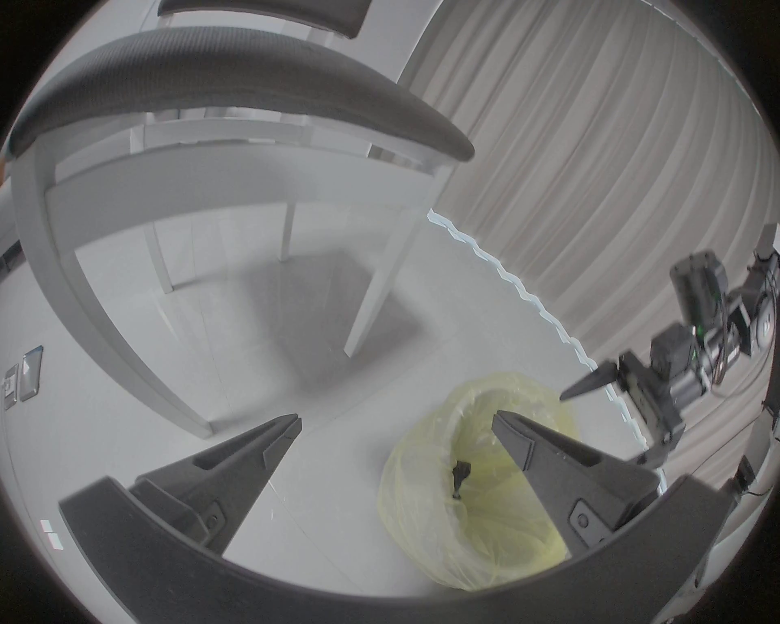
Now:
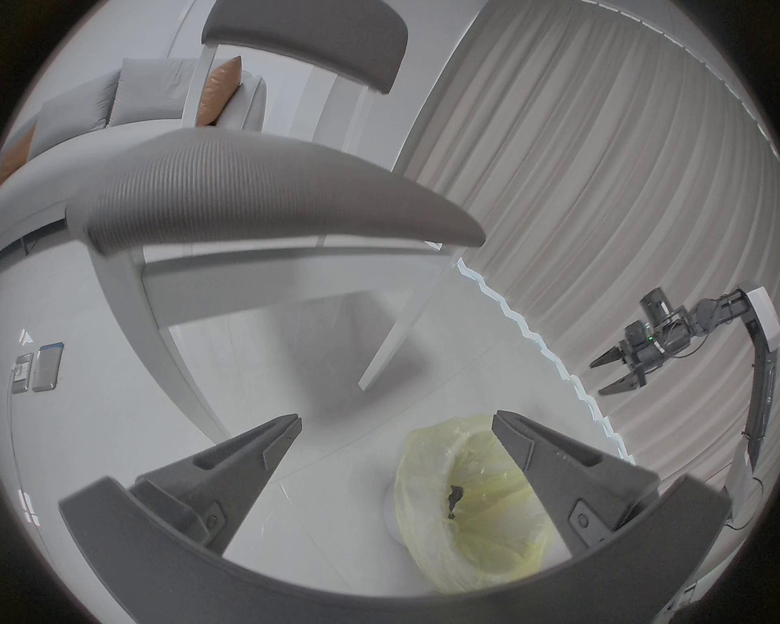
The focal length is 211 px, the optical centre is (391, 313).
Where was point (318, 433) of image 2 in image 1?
[301, 408]
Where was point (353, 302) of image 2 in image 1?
[336, 265]
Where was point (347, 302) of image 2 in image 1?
[329, 266]
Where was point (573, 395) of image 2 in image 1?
[574, 358]
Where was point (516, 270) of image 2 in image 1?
[510, 230]
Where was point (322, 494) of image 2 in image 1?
[309, 477]
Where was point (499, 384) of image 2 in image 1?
[499, 347]
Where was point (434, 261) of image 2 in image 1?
[414, 177]
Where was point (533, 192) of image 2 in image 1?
[525, 149]
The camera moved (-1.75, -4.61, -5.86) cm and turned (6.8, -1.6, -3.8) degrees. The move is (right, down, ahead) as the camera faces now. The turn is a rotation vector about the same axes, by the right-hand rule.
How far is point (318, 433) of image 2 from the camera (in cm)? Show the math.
In image 1: (301, 408)
Lens distortion: too large to triangulate
Depth by eye ≈ 39.8 cm
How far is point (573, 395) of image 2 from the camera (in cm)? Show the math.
In image 1: (574, 358)
Lens distortion: too large to triangulate
Depth by eye ≈ 97.3 cm
